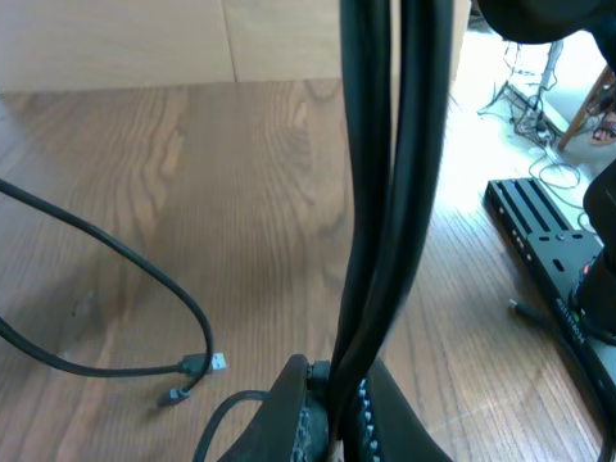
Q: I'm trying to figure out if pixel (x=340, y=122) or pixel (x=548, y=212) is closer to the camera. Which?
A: pixel (x=548, y=212)
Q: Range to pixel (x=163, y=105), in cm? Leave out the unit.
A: 70.0
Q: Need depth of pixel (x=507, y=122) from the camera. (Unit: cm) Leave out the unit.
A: 212.8
